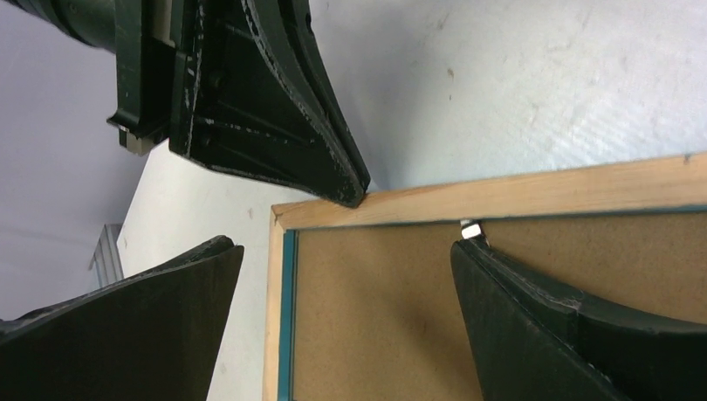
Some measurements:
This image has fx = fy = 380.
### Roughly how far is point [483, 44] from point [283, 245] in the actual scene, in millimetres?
about 153 mm

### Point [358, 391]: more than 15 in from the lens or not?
no

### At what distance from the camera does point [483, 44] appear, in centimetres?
about 16.9 cm

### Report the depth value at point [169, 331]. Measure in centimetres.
about 9.5 cm

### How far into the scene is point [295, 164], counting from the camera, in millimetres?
about 169 mm

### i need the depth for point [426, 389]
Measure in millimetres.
about 160 mm

